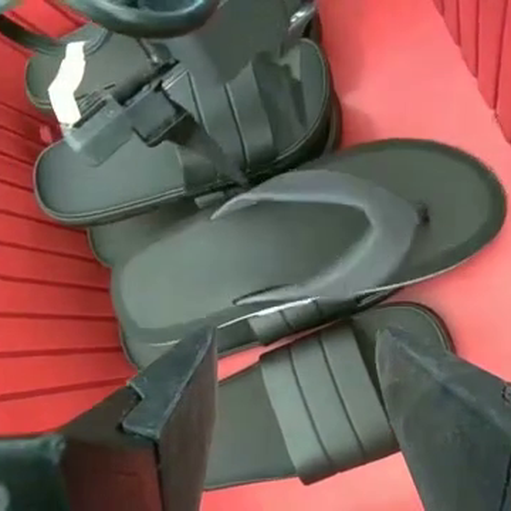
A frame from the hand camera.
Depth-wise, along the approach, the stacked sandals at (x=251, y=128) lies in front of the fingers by 255 millimetres.
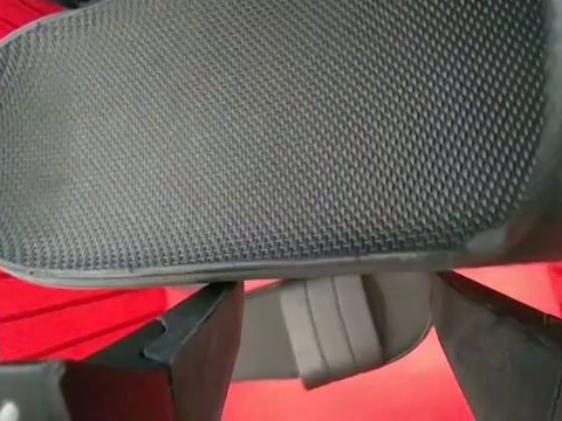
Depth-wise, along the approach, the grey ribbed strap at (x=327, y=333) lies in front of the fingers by 179 millimetres.
